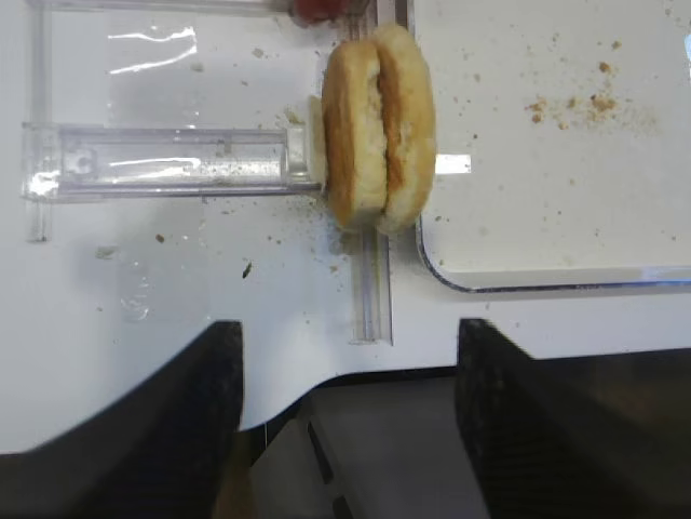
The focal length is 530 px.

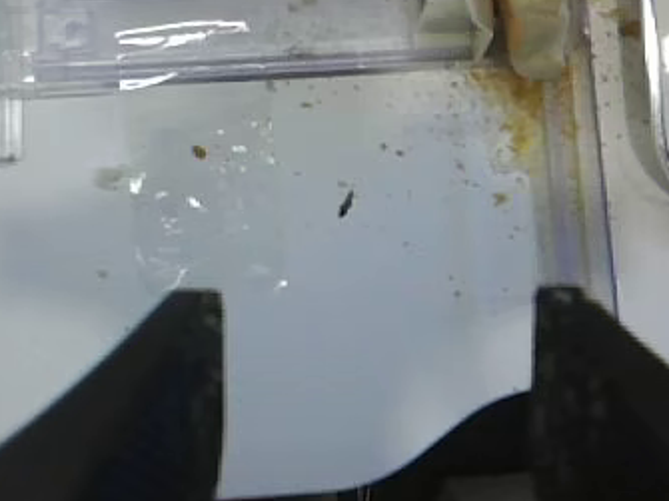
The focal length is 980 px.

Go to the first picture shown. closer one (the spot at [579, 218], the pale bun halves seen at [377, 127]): The pale bun halves seen at [377, 127].
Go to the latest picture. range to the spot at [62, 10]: 30.2 centimeters.
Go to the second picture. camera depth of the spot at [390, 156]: 30.1 centimeters.
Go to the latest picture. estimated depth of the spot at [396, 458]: 29.8 centimeters.
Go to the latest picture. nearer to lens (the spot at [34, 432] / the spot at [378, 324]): The spot at [34, 432].
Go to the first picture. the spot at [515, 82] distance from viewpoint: 31.8 centimeters.
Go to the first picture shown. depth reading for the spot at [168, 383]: 8.8 centimeters.
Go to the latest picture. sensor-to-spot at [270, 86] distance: 30.1 centimeters.
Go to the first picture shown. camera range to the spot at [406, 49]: 20.9 centimeters.
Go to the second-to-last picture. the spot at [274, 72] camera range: 29.8 centimeters.
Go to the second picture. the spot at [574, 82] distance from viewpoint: 30.0 centimeters.
